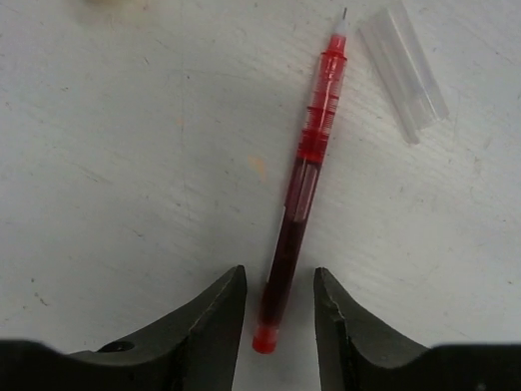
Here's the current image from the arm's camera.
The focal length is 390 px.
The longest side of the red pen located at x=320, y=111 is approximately 12 centimeters.
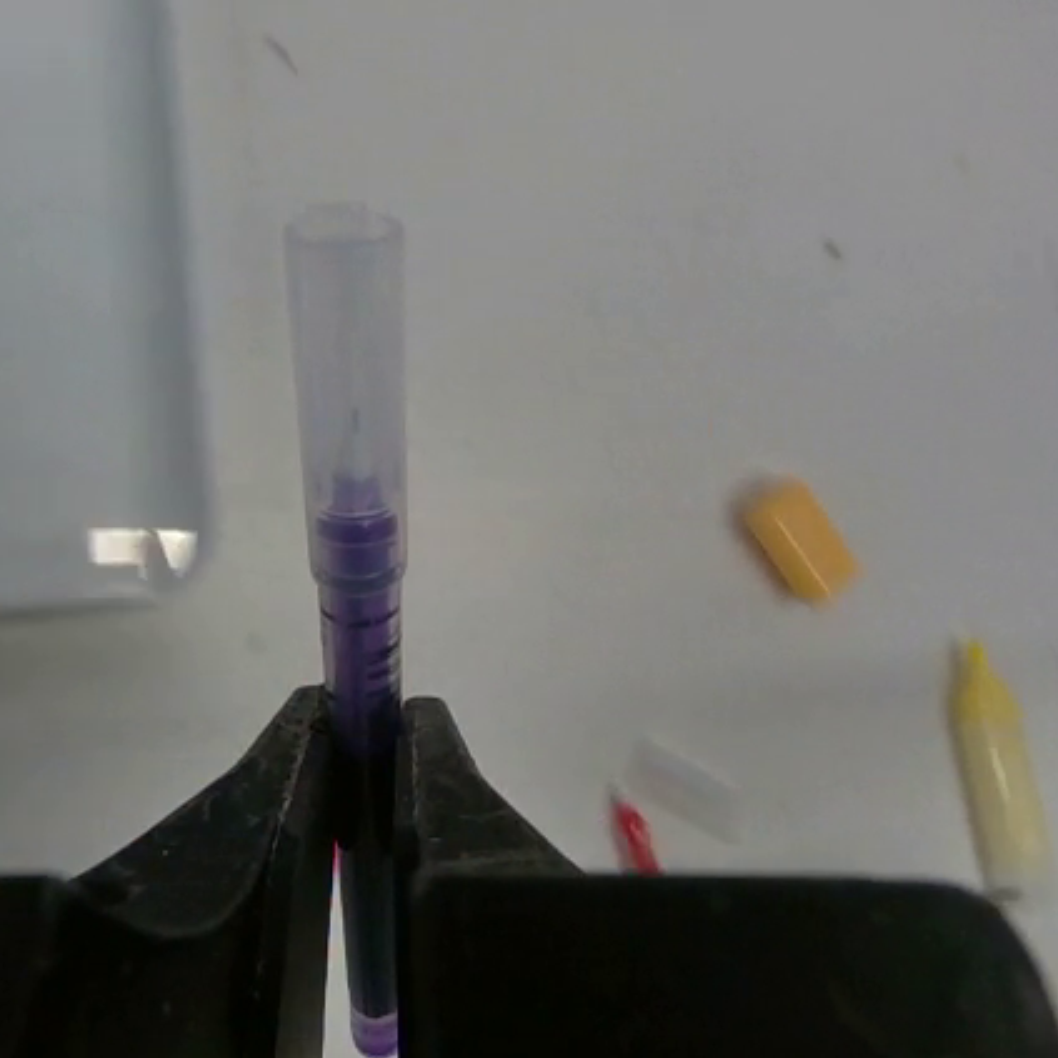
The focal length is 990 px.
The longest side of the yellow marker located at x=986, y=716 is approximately 10 centimeters.
